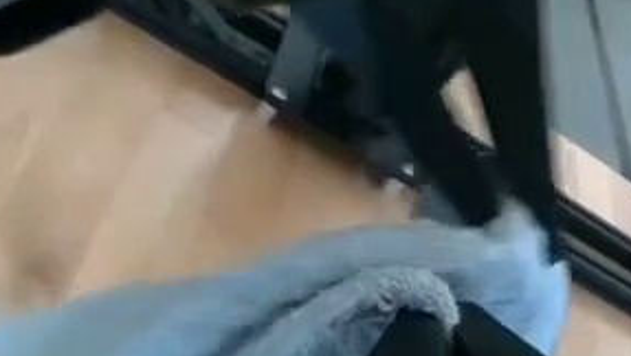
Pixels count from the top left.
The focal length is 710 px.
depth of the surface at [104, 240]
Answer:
0.38 metres
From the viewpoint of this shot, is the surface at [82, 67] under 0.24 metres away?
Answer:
no
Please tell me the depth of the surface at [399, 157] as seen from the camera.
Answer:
0.53 metres
